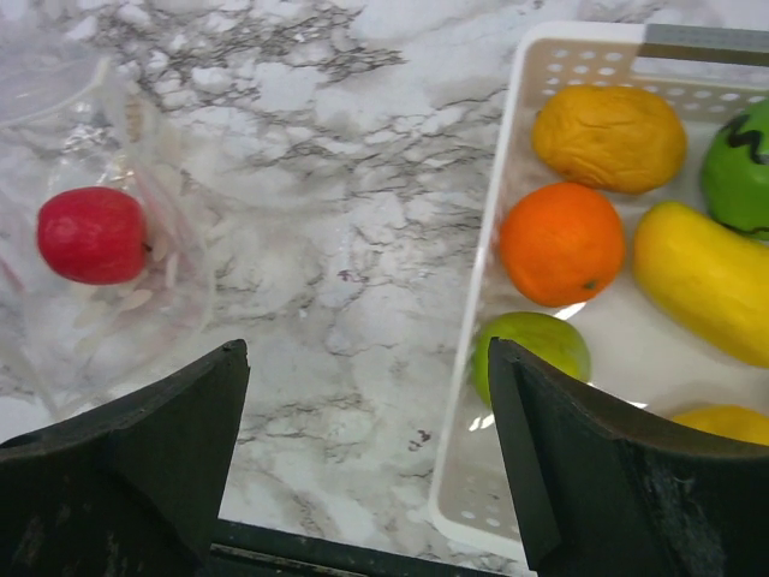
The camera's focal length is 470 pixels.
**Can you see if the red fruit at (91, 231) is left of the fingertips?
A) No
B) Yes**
B

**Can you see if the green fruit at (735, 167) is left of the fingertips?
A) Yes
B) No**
B

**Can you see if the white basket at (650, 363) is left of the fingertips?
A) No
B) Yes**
A

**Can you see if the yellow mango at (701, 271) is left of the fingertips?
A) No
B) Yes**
A

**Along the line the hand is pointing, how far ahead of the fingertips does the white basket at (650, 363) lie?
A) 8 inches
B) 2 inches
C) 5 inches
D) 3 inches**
D

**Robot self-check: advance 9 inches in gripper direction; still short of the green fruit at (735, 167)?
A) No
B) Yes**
A

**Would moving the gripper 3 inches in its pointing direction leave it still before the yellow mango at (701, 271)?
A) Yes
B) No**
A

